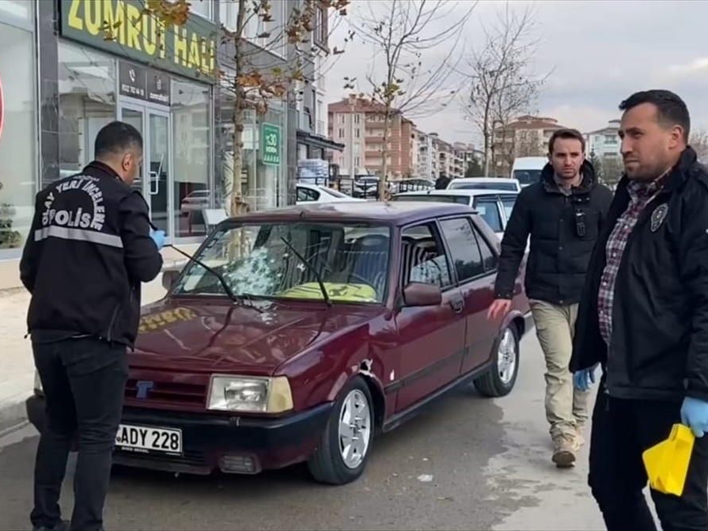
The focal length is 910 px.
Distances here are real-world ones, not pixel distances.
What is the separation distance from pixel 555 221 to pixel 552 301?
49cm

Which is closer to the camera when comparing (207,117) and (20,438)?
(20,438)

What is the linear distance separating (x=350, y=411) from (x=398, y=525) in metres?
0.73

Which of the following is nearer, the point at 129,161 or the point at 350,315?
the point at 129,161

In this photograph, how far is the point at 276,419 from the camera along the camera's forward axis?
4478 mm

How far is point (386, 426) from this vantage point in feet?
17.6

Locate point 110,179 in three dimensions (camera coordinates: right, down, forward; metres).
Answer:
(-1.07, -0.38, 3.95)

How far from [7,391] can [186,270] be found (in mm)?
1831

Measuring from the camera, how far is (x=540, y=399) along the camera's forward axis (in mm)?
7334

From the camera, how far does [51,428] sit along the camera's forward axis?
13.5 ft

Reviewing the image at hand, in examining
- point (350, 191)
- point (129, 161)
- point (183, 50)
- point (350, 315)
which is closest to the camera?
point (129, 161)

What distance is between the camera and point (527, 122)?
4924 centimetres

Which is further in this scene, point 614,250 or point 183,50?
point 183,50

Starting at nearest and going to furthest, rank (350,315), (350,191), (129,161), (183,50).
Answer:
(129,161) → (350,315) → (183,50) → (350,191)

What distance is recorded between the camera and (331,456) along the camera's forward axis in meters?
4.85

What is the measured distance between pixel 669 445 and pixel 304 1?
862 centimetres

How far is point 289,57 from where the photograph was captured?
19.4 m

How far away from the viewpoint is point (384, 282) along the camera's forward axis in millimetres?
5673

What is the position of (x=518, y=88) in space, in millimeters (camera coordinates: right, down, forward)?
(6517, -7026, 36202)

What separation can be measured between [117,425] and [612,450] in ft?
6.92

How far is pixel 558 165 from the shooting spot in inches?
218

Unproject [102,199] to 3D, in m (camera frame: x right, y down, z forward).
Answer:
(-1.08, -0.29, 3.87)

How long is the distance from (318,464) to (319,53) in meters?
11.2
